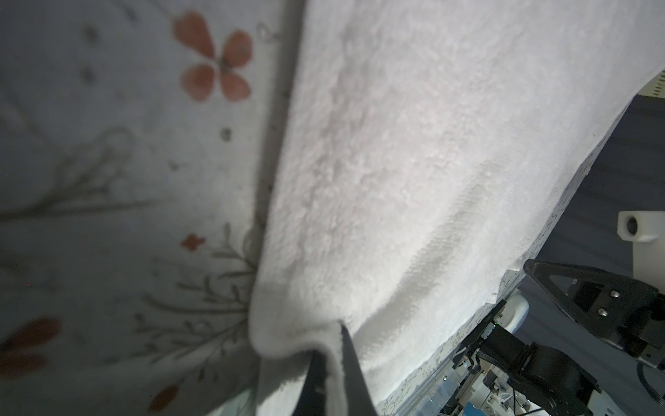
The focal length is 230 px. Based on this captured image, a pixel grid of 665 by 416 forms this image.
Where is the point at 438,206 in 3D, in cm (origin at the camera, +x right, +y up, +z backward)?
(4.1, 0.1, -9.1)

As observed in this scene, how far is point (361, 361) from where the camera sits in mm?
124

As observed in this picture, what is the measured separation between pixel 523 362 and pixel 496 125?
1.645 ft

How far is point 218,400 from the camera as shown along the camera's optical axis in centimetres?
7.3

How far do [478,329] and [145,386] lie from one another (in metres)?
0.519

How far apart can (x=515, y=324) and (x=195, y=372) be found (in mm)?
700

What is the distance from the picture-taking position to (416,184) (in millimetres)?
75

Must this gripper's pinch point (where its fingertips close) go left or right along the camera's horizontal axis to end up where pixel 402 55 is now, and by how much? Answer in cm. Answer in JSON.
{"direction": "right", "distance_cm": 1.6}

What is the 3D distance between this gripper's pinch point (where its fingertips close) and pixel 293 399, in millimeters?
32

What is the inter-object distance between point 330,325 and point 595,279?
0.325 m

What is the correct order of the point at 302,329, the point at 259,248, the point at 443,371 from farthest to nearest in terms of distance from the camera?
the point at 443,371 > the point at 302,329 > the point at 259,248

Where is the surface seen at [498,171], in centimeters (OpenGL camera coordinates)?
(8.6, 1.8, -12.0)

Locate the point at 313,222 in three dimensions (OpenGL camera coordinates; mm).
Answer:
(-5, -3, -63)

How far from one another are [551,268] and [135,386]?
1.215 ft

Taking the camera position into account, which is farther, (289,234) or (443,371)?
(443,371)

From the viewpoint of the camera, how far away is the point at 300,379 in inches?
3.84

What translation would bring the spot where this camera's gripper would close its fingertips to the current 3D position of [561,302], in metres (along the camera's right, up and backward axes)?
(0.260, -0.049, -0.170)

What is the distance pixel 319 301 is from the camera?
0.262 feet

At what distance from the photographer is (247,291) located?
0.062 metres

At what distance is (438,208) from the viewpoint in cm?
9.2

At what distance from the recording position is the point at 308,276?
0.072 meters

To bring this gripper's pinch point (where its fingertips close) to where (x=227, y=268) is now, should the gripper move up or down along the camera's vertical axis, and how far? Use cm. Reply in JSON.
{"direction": "up", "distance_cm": 3.8}

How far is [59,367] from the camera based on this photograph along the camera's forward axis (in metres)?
0.042

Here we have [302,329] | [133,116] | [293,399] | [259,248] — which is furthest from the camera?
[293,399]

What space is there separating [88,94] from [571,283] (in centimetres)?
40.6

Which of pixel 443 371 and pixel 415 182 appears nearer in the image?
pixel 415 182

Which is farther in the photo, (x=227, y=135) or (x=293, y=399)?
(x=293, y=399)
